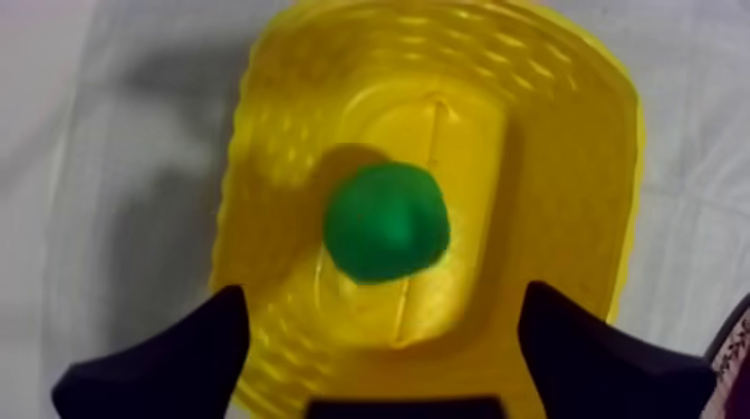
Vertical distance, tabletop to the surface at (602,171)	0.092 m
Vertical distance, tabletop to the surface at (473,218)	0.000 m
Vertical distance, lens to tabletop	0.295 m
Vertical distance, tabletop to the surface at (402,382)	0.022 m
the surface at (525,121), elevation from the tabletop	0.021 m
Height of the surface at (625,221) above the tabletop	0.112 m
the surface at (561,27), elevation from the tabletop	0.110 m
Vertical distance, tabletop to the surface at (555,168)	0.048 m
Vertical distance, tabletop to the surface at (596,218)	0.091 m
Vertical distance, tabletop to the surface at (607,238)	0.102 m
